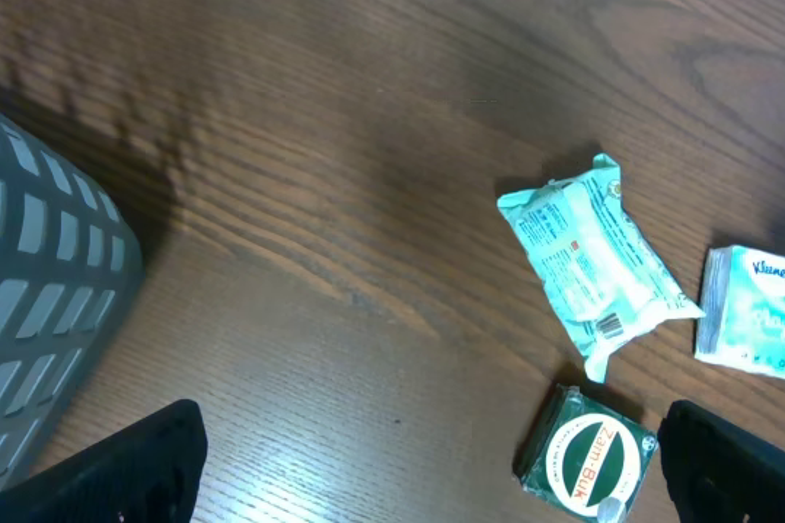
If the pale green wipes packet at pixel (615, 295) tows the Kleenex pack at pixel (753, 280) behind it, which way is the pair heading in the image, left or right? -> Left.
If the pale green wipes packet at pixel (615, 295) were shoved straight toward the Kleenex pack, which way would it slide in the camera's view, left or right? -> Right.
